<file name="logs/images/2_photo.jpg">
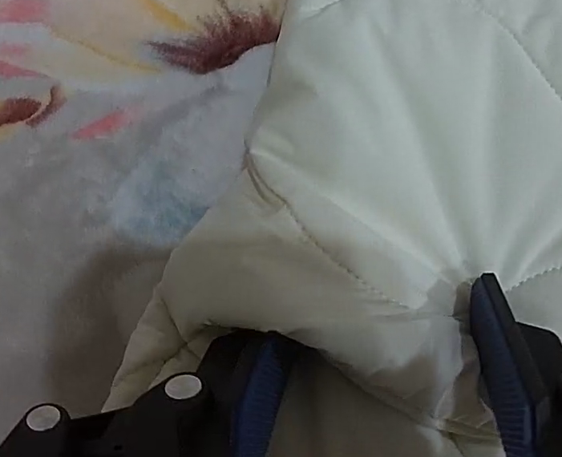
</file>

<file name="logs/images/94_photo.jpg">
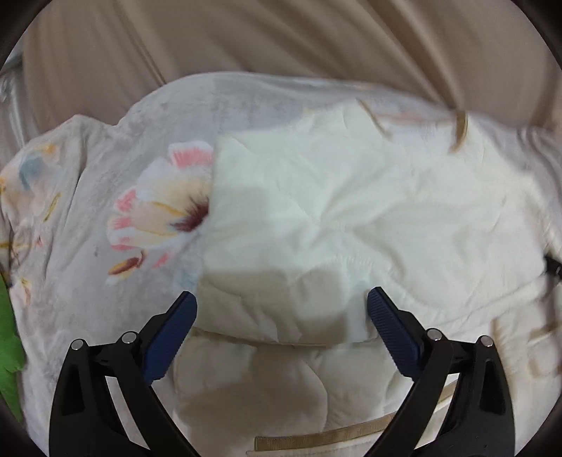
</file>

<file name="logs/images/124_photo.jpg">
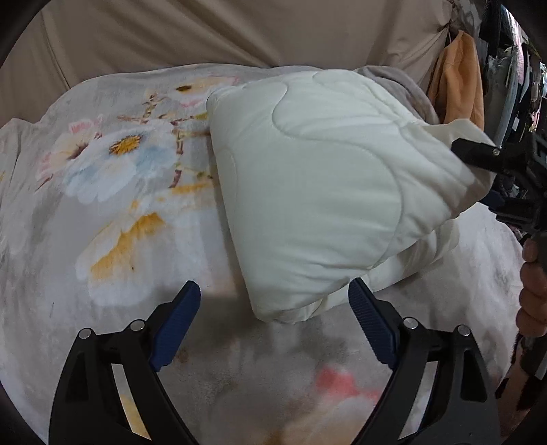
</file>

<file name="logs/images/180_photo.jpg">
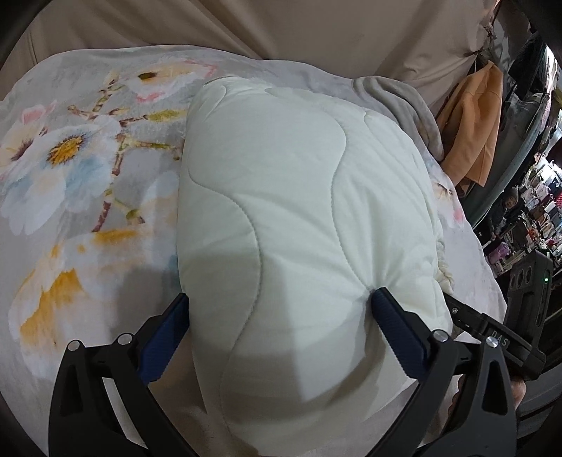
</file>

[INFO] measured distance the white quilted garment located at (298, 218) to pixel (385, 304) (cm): 6
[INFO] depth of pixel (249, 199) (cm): 11
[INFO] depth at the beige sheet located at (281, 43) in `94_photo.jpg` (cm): 27
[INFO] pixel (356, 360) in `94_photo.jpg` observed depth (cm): 11
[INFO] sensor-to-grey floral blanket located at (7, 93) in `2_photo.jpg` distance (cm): 17
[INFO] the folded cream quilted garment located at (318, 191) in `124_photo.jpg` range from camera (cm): 12
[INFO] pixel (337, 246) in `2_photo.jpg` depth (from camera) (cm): 11
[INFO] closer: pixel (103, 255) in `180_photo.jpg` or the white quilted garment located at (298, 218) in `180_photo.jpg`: white quilted garment located at (298, 218) in `180_photo.jpg`
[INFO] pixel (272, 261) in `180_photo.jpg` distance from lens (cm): 10
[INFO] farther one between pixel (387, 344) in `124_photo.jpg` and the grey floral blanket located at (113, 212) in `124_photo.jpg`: grey floral blanket located at (113, 212) in `124_photo.jpg`
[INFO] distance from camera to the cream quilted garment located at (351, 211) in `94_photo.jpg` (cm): 15
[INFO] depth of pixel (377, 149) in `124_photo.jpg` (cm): 12
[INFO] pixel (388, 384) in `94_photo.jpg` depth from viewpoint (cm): 10
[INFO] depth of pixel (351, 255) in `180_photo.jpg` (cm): 11
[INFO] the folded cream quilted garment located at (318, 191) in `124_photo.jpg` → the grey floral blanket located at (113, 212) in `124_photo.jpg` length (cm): 23
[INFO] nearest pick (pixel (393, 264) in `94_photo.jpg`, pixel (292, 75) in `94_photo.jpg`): pixel (393, 264) in `94_photo.jpg`
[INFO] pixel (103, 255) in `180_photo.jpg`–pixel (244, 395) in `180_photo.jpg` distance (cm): 15
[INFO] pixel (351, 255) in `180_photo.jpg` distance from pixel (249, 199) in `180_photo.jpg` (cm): 6
